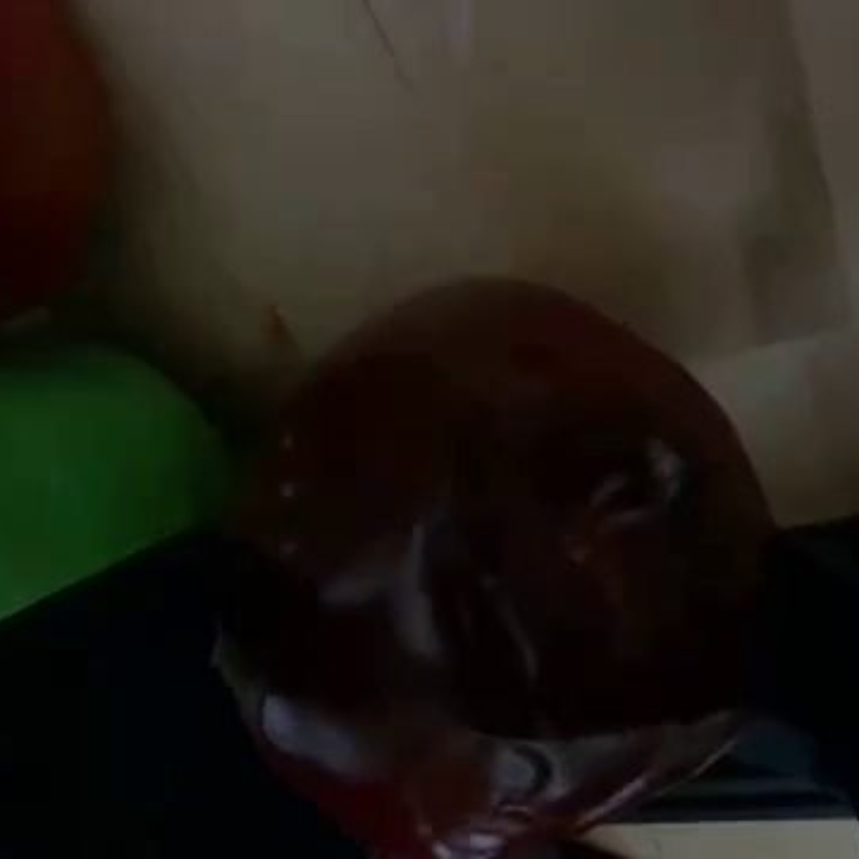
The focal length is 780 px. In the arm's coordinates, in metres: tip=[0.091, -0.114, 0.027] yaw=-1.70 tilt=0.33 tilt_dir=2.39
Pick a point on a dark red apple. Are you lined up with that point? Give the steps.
Dark red apple: pixel (490, 561)
Going straight down, the gripper lands at: (509, 571)
Offset right in the picture ≈ 0.000 m
Offset up in the picture ≈ 0.018 m
Picture right, in the arm's axes = (cos(yaw), sin(yaw)) = (cos(-1.70), sin(-1.70)) = (-0.129, -0.992)
Picture up, in the arm's axes = (-sin(yaw), cos(yaw)) = (0.992, -0.129)
Move = offset right × picture right + offset up × picture up = 0.000 × (-0.129, -0.992) + 0.018 × (0.992, -0.129) = (0.018, -0.002) m
New position = tip + move = (0.091, -0.114) + (0.018, -0.002) = (0.109, -0.116) m
Distance to move = √(0.018² + (-0.002)²) = 0.018 m
Lined up (within 0.02 m)? 0.018 < 0.02, so yes
